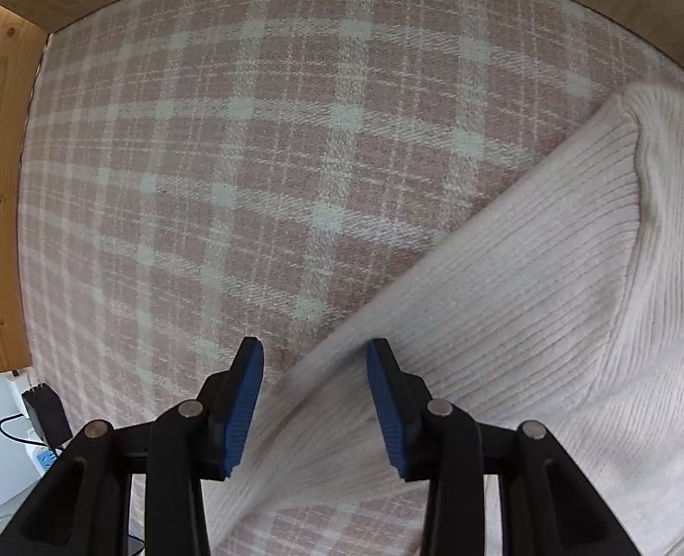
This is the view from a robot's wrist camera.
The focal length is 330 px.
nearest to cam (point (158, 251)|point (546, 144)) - Point (546, 144).
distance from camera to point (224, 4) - 119 millimeters.
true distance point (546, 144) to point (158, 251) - 193 millimeters.
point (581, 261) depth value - 105 millimeters.
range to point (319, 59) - 119 millimeters.
